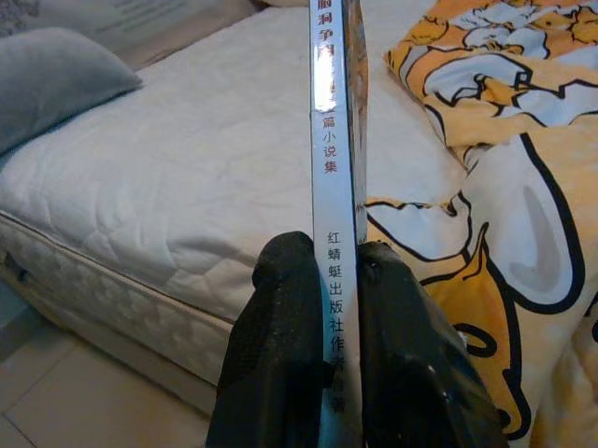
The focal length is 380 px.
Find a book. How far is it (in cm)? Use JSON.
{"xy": [337, 37], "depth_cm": 10.4}
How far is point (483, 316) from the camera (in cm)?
25.0
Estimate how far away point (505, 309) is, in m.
0.241
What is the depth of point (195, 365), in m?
0.589
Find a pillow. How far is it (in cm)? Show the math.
Position in the image: (92, 78)
Edges: (28, 32), (70, 116)
Span in the image = sqrt((70 - 28)**2 + (116 - 32)**2) = 94 px
Real span ~ 19.6 cm
Depth = focal length * real span / span in the image = 380 * 19.6 / 94 = 79.2 cm
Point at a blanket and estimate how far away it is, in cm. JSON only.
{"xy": [501, 74], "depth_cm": 49.4}
